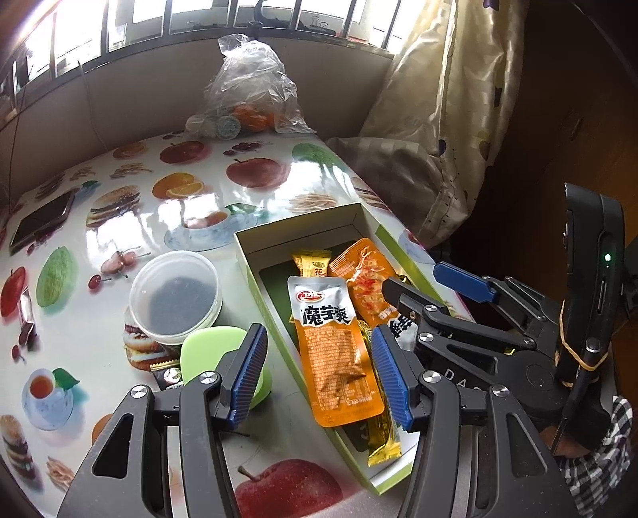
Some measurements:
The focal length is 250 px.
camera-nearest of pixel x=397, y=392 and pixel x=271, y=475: pixel x=397, y=392
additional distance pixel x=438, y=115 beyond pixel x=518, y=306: 32.1 cm
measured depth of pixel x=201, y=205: 27.5 cm
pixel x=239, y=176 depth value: 32.2 cm
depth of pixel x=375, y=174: 56.5 cm
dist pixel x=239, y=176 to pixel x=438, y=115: 47.7 cm
